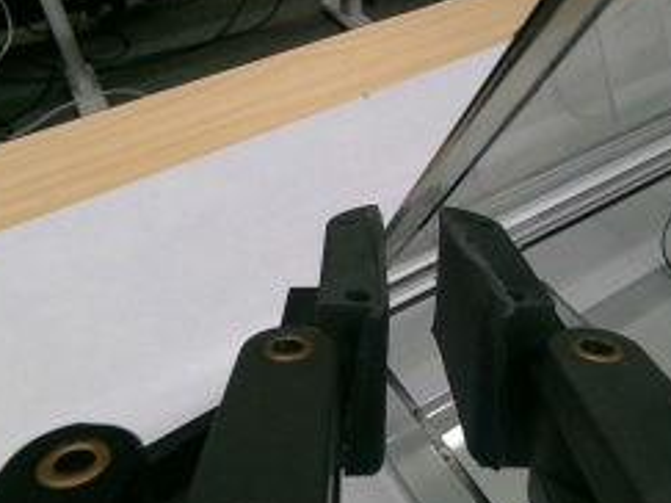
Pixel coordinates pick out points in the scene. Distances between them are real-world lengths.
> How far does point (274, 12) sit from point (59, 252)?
Just about 174.7 centimeters.
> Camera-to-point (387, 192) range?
Depth: 24.3 centimeters.
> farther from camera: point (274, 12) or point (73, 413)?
My answer is point (274, 12).
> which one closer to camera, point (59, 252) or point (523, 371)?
It's point (523, 371).
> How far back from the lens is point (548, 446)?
Estimated at 7.6 centimeters.
